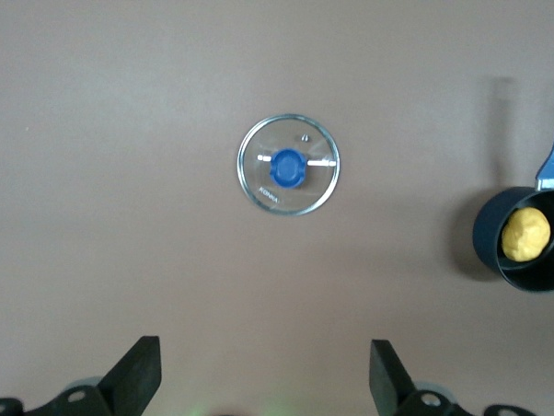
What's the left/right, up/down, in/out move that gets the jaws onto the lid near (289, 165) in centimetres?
right: 1.2 / up: 12.0 / forward: 40.6
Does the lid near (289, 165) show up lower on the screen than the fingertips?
no
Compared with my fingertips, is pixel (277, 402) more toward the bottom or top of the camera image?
bottom
